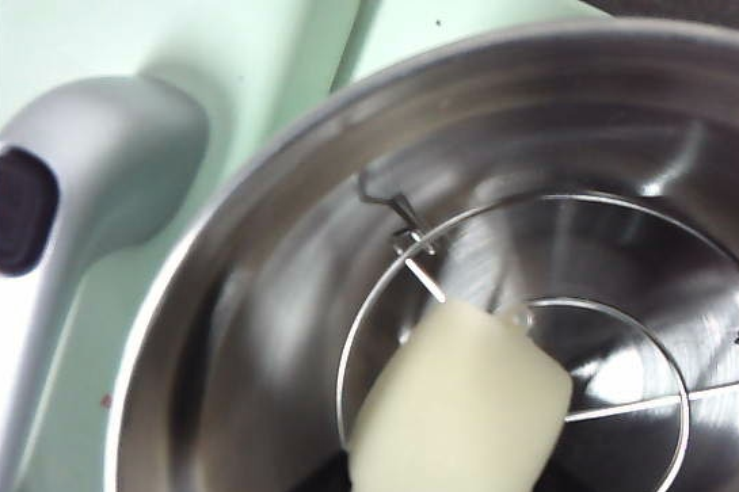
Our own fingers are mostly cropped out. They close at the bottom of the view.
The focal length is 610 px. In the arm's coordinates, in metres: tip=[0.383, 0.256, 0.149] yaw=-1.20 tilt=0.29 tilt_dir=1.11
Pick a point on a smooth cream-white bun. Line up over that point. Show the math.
Smooth cream-white bun: at (453, 461)
Where the gripper would land: (441, 470)
Gap right in the picture ≈ 0.005 m
Gap up in the picture ≈ 0.009 m
Picture right, in the arm's axes = (cos(yaw), sin(yaw)) = (cos(-1.20), sin(-1.20)) = (0.362, -0.932)
Picture up, in the arm's axes = (-sin(yaw), cos(yaw)) = (0.932, 0.362)
Move = gap right · picture right + gap up · picture up = 0.005 · (0.362, -0.932) + 0.009 · (0.932, 0.362) = (0.010, -0.001) m
Target = tip + move = (0.383, 0.256) + (0.010, -0.001) = (0.393, 0.255) m
Length of the move = √(0.010² + (-0.001)²) = 0.010 m
Lined up already (within 0.02 m)? 0.010 < 0.02, so yes
